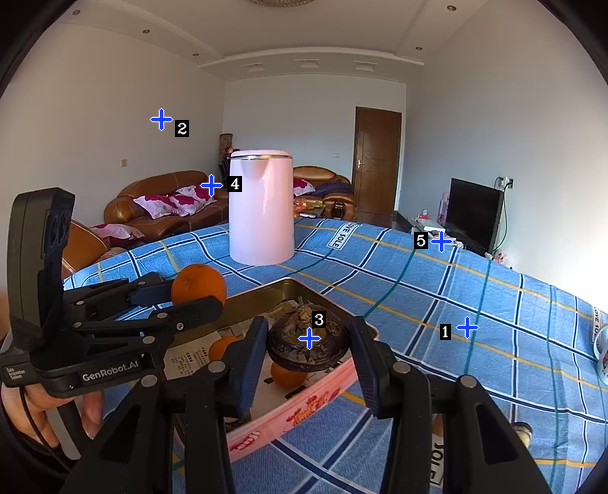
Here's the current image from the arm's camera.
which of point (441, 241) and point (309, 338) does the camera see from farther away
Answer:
Point (441, 241)
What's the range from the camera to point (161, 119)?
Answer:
2.39 metres
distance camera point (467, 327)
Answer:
0.27 metres
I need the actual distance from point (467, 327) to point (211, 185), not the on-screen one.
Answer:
3.79 metres
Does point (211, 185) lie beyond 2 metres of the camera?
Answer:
Yes
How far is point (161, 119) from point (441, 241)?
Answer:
3.74 metres
